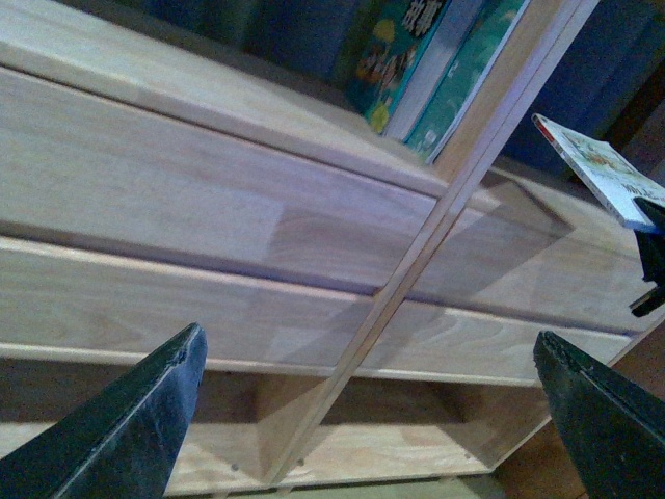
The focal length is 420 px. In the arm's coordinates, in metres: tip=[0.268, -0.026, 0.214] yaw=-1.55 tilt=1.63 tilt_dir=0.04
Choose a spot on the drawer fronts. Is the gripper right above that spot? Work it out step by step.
Drawer fronts: pixel (208, 166)
Where the gripper would land: (295, 471)
Gap right in the picture ≈ -0.096 m
Gap up in the picture ≈ 0.282 m
Picture right, in the arm's axes = (cos(yaw), sin(yaw)) = (cos(-1.55), sin(-1.55)) = (0.021, -1.000)
Picture up, in the arm's axes = (-sin(yaw), cos(yaw)) = (1.000, 0.021)
Move = gap right · picture right + gap up · picture up = -0.096 · (0.021, -1.000) + 0.282 · (1.000, 0.021) = (0.280, 0.102) m
Goal = tip + move = (0.268, -0.026) + (0.280, 0.102) = (0.548, 0.076) m
Length of the move = √(0.280² + 0.102²) = 0.298 m
Lined up (within 0.02 m)? 0.298 ≥ 0.02, so no
